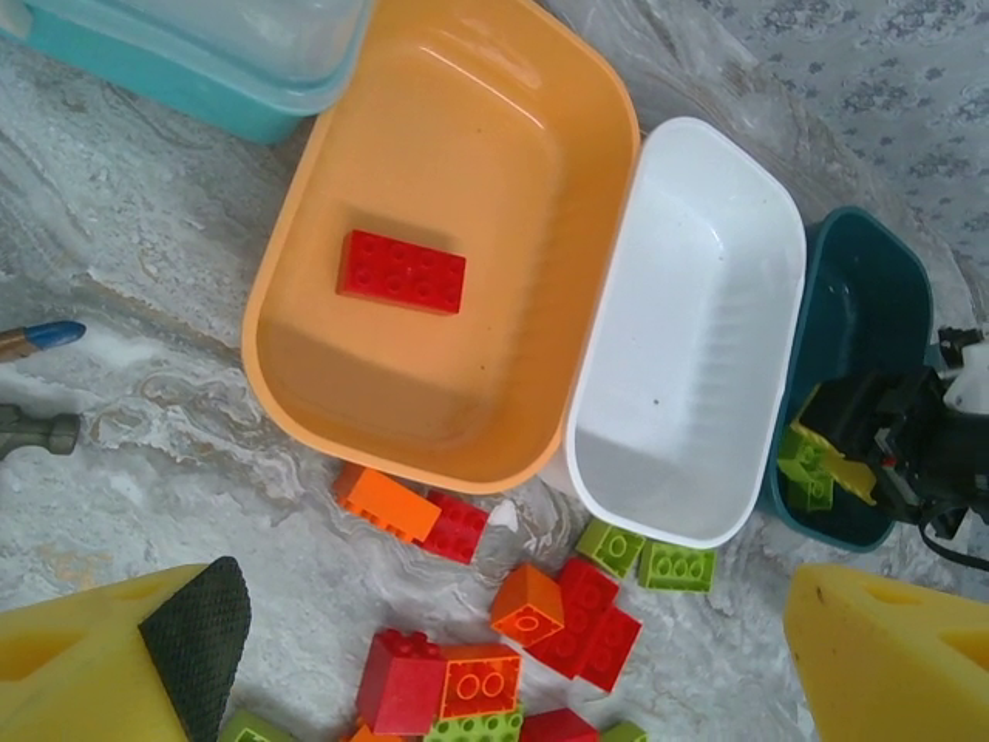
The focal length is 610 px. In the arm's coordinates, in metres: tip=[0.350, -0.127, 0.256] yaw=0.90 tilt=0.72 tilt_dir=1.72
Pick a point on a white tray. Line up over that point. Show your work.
White tray: at (694, 309)
Where the gripper would land: (260, 467)
Error right in the picture ≈ 0.298 m
Error up in the picture ≈ 0.101 m
Picture right, in the arm's axes = (cos(yaw), sin(yaw)) = (cos(0.90), sin(0.90)) = (0.622, 0.783)
Picture up, in the arm's axes = (-sin(yaw), cos(yaw)) = (-0.783, 0.622)
Move = error right × picture right + error up × picture up = 0.298 × (0.622, 0.783) + 0.101 × (-0.783, 0.622) = (0.106, 0.296) m
Goal = tip + move = (0.350, -0.127) + (0.106, 0.296) = (0.456, 0.169) m
Length of the move = √(0.106² + 0.296²) = 0.314 m
Lined up to begin with (within 0.02 m)? 0.314 ≥ 0.02, so no
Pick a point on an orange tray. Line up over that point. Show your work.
Orange tray: at (509, 153)
Where the gripper would land: (260, 467)
Error right in the picture ≈ 0.136 m
Error up in the picture ≈ 0.184 m
Picture right, in the arm's axes = (cos(yaw), sin(yaw)) = (cos(0.90), sin(0.90)) = (0.622, 0.783)
Picture up, in the arm's axes = (-sin(yaw), cos(yaw)) = (-0.783, 0.622)
Move = error right × picture right + error up × picture up = 0.136 × (0.622, 0.783) + 0.184 × (-0.783, 0.622) = (-0.059, 0.221) m
Goal = tip + move = (0.350, -0.127) + (-0.059, 0.221) = (0.291, 0.094) m
Length of the move = √((-0.059)² + 0.221²) = 0.229 m
Lined up to begin with (within 0.02 m)? 0.229 ≥ 0.02, so no
